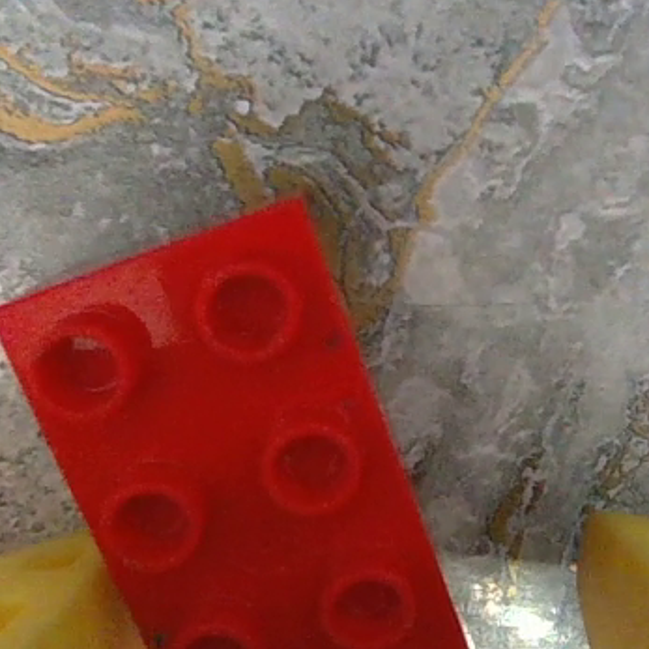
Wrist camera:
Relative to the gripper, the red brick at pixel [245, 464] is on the left.
